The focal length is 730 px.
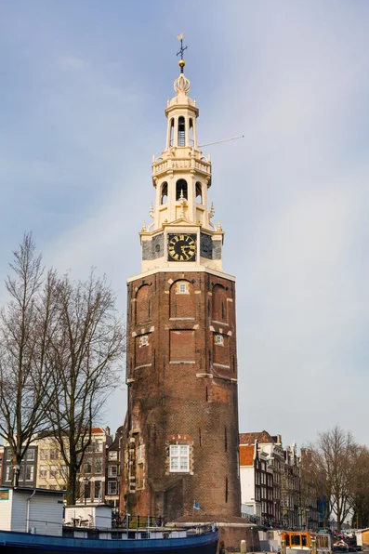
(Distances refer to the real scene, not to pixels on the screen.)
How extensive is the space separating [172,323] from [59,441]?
14.3 m

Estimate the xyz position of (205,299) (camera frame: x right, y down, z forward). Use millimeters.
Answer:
(1450, 1544, 49189)

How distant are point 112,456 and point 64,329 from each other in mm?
41363

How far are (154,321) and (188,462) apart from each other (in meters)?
9.59

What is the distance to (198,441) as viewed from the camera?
4629 cm

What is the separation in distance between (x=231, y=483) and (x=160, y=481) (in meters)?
4.73

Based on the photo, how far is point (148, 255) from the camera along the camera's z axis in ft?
173

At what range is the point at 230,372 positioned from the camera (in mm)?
49256

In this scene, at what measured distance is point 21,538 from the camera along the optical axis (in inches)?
959

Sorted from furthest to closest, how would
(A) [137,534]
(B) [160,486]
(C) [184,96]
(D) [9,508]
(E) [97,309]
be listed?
1. (C) [184,96]
2. (B) [160,486]
3. (E) [97,309]
4. (A) [137,534]
5. (D) [9,508]

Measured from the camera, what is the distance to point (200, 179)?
55177mm

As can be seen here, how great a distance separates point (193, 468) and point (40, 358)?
1606 centimetres

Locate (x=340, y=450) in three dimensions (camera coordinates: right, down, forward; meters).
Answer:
(16.50, 18.32, 76.64)

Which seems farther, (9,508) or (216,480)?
(216,480)

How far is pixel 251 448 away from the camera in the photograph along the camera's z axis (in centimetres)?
7908

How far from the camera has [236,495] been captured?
47.0 m

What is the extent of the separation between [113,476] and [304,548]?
37099 millimetres

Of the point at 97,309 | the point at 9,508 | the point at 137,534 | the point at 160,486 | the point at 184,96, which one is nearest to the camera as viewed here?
the point at 9,508

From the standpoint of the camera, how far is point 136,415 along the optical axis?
48733mm

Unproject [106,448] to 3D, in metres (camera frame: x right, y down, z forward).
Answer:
(-8.11, 17.81, 75.34)

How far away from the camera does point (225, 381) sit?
48601 millimetres

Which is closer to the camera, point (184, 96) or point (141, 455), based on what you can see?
point (141, 455)
